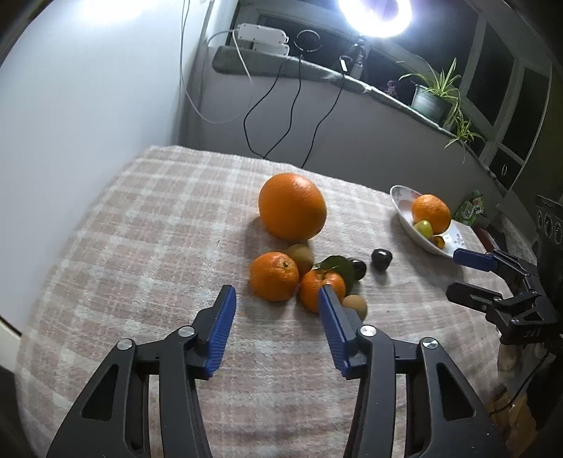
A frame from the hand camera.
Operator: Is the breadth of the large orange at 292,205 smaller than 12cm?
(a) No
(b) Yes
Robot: b
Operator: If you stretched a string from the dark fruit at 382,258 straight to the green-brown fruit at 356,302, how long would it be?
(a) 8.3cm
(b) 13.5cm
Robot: a
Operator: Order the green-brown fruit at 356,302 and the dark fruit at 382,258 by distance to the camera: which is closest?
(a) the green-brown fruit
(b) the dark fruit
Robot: a
